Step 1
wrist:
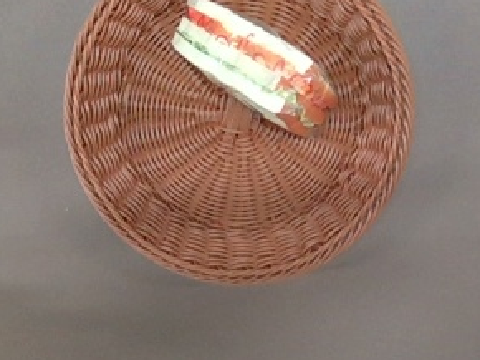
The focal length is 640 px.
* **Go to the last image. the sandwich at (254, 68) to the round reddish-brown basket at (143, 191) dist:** 7.1 inches
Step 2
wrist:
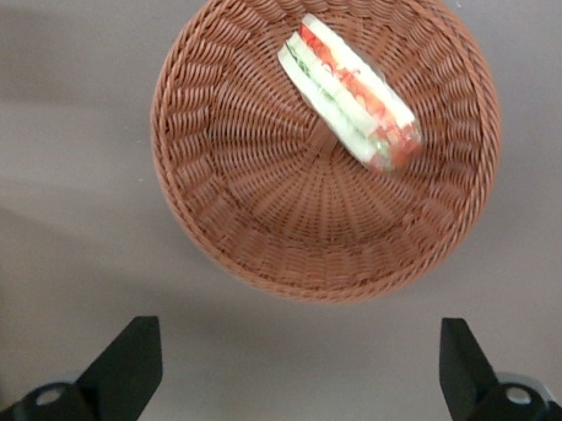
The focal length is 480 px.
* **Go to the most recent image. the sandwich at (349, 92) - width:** 2.0 inches
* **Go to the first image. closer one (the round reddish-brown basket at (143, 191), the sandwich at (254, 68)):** the sandwich
